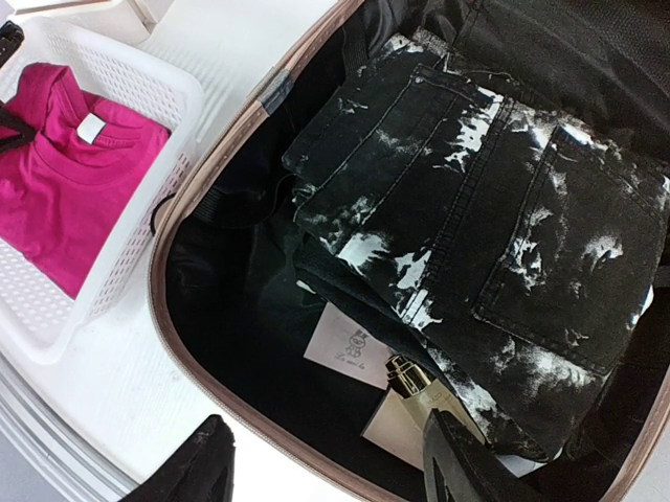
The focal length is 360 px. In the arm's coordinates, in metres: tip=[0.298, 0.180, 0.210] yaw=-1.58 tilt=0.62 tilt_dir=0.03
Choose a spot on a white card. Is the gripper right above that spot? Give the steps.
White card: at (345, 340)
Spot straight below the gripper: (335, 354)
Error right in the picture ≈ 0.009 m
Error up in the picture ≈ 0.011 m
Picture right, in the arm's axes = (cos(yaw), sin(yaw)) = (cos(-1.58), sin(-1.58)) = (-0.009, -1.000)
Picture up, in the arm's axes = (-sin(yaw), cos(yaw)) = (1.000, -0.009)
Move = error right · picture right + error up · picture up = 0.009 · (-0.009, -1.000) + 0.011 · (1.000, -0.009) = (0.011, -0.009) m
Goal = tip + move = (0.298, 0.180) + (0.011, -0.009) = (0.309, 0.171) m
Length of the move = √(0.011² + (-0.009)²) = 0.014 m
Lined up (within 0.02 m)? 0.014 < 0.02, so yes
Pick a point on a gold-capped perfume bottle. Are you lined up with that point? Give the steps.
Gold-capped perfume bottle: at (414, 403)
Spot straight below the gripper: (335, 354)
Error right in the picture ≈ 0.056 m
Error up in the picture ≈ -0.033 m
Picture right, in the arm's axes = (cos(yaw), sin(yaw)) = (cos(-1.58), sin(-1.58)) = (-0.009, -1.000)
Picture up, in the arm's axes = (-sin(yaw), cos(yaw)) = (1.000, -0.009)
Move = error right · picture right + error up · picture up = 0.056 · (-0.009, -1.000) + (-0.033) · (1.000, -0.009) = (-0.034, -0.056) m
Goal = tip + move = (0.298, 0.180) + (-0.034, -0.056) = (0.264, 0.124) m
Length of the move = √((-0.034)² + (-0.056)²) = 0.066 m
Lined up (within 0.02 m)? 0.066 ≥ 0.02, so no
